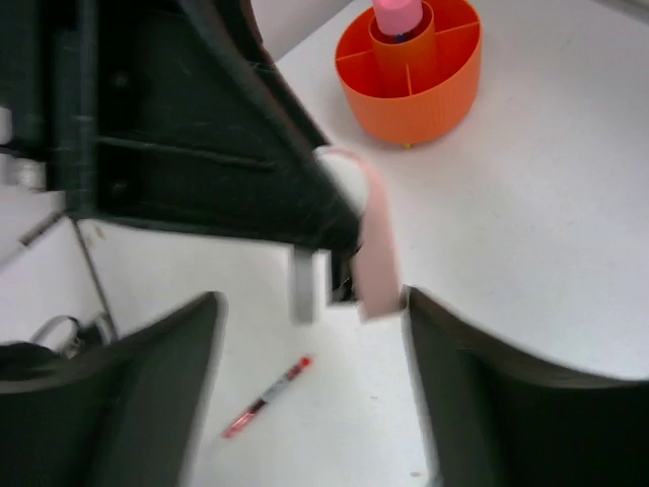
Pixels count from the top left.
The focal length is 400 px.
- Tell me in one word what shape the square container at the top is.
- Round
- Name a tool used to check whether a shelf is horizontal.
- A spirit level
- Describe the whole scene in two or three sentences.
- A black mechanical part with a pale pink strip at its tip reaches over a white surface, with blurry dark gripper fingers at the bottom edge. A round container with compartments holds something pink near the top, and a thin pen-like stick with red ends lies on the surface below.
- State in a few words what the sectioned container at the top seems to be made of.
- Ridged plastic
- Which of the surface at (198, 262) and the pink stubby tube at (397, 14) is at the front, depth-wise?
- the pink stubby tube at (397, 14)
